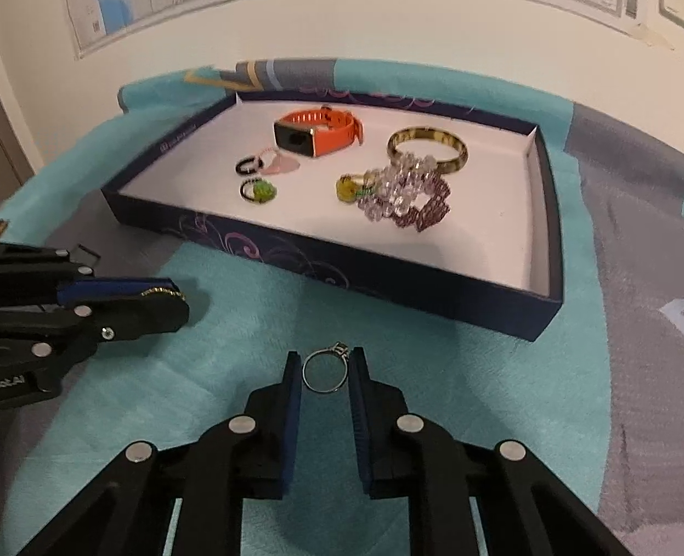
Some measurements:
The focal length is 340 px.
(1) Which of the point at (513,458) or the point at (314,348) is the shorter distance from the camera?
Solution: point at (513,458)
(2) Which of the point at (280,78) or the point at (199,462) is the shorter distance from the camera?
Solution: point at (199,462)
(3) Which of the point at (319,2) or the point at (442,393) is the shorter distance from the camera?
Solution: point at (442,393)
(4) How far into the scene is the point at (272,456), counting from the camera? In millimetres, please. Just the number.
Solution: 71
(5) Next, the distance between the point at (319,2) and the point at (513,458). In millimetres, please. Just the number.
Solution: 411
